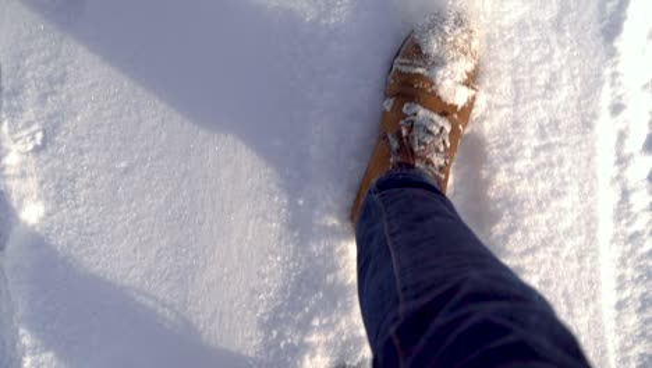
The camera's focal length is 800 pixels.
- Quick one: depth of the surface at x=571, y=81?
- 35.1 in
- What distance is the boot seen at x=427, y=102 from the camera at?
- 34.9 in
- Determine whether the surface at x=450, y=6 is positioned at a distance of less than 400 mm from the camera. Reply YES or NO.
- NO
